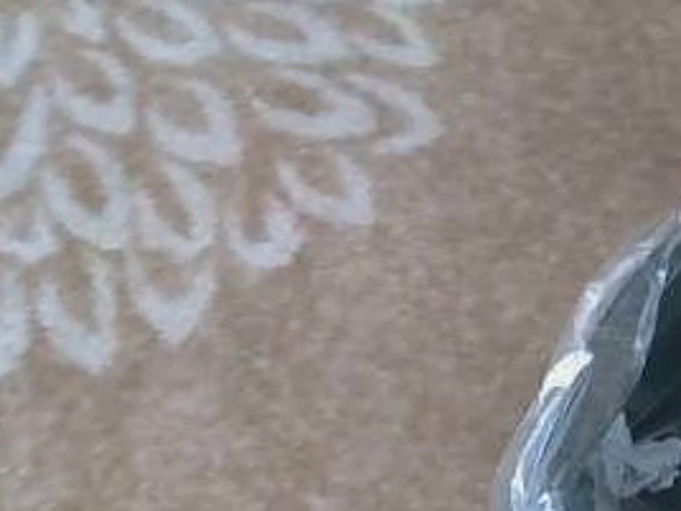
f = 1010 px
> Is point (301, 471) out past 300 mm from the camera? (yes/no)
Yes.
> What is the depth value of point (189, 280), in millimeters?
469 mm.
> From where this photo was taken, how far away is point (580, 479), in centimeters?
17.3 cm.
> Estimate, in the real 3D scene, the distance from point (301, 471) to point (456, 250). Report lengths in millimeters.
128 mm.
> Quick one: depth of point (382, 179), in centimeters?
49.3 cm.
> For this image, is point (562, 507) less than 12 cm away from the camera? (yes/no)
No.
